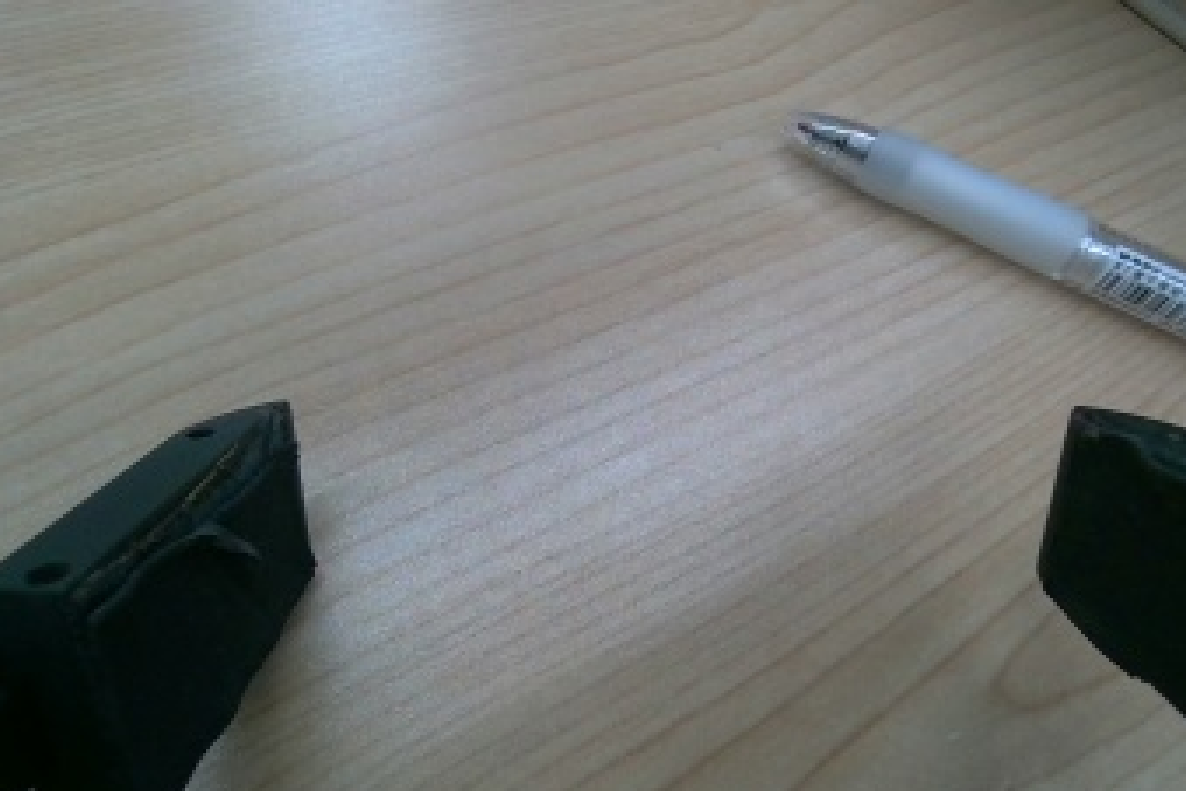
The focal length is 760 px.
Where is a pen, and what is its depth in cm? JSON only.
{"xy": [1019, 222], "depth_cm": 13.0}
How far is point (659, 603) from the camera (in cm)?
10.1
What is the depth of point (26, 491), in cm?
9.7
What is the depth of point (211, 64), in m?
0.134
